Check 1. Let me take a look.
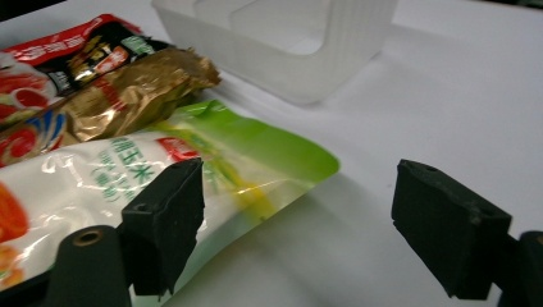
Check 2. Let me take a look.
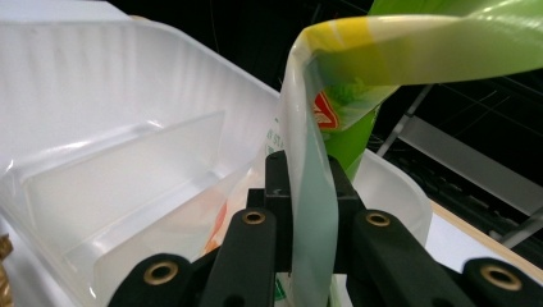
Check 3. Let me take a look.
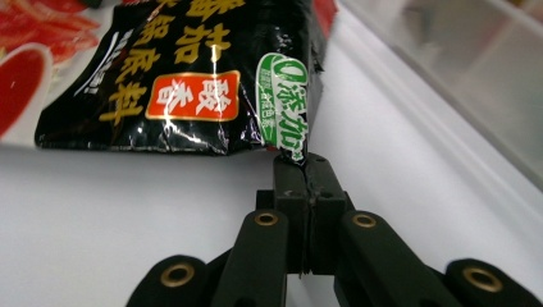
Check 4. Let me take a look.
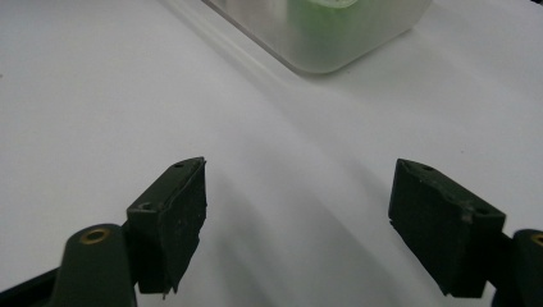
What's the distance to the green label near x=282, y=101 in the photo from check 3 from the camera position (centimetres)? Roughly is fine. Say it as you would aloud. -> Eight centimetres
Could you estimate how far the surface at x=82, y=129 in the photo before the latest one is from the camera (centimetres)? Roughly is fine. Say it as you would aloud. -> Nine centimetres
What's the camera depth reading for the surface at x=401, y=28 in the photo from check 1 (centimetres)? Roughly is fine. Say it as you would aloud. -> Thirty centimetres
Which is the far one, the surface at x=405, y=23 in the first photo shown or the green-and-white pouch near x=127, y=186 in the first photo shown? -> The surface at x=405, y=23 in the first photo shown
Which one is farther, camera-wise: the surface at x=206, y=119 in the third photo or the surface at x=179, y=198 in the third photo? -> The surface at x=179, y=198 in the third photo
